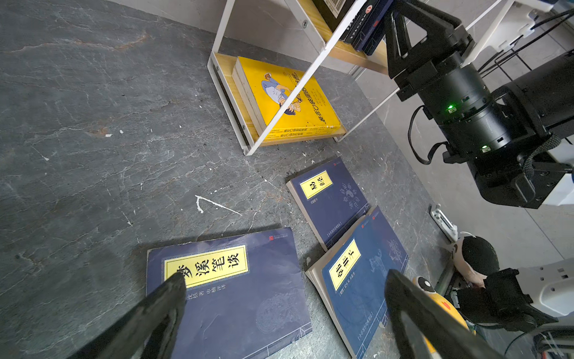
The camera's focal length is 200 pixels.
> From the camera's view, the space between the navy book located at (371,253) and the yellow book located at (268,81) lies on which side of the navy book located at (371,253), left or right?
left
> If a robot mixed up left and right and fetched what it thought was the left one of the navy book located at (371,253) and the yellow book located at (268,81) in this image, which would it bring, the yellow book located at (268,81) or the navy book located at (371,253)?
the navy book
